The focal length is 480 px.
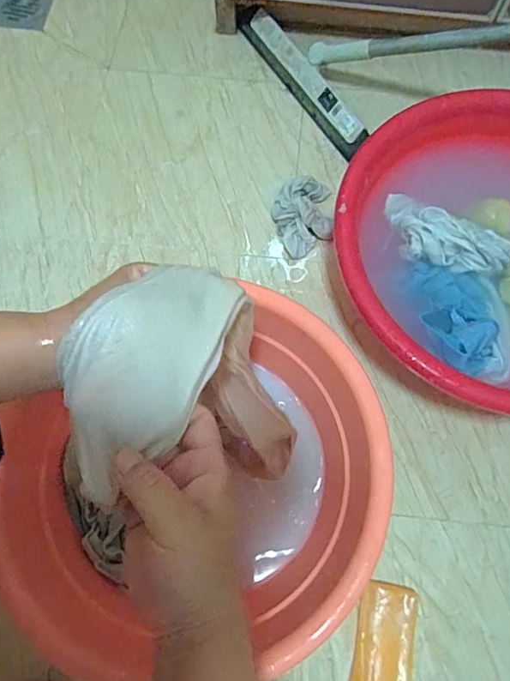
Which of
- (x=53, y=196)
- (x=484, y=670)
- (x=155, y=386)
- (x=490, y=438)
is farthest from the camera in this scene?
(x=53, y=196)

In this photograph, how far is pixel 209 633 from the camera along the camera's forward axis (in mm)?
250

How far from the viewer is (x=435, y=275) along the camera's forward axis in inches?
20.16

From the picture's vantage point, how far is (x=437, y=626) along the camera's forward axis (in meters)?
0.472

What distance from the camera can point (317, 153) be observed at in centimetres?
66.5

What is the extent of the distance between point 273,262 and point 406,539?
1.170ft

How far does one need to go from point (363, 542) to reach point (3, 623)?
0.375 meters

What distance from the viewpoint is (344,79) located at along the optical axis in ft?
2.333

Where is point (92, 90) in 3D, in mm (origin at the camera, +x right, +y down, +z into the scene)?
(-238, -365, 707)

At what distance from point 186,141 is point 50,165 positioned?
19.1 centimetres

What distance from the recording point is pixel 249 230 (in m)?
0.625

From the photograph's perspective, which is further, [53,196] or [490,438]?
[53,196]

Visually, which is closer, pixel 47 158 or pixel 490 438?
pixel 490 438

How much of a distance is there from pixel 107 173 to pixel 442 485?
1.899 feet

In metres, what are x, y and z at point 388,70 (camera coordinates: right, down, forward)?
(0.197, -0.398, 0.701)

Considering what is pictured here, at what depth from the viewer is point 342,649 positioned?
465mm

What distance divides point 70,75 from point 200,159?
247 mm

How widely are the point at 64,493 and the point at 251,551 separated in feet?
0.650

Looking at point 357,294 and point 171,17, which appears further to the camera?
point 171,17

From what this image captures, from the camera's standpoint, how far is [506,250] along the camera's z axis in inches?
19.72

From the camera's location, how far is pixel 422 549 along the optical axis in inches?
19.52

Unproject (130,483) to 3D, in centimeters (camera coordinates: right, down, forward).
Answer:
(-6.8, 7.9, 26.5)

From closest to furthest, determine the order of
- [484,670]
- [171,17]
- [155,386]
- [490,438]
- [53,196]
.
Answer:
[155,386]
[484,670]
[490,438]
[53,196]
[171,17]
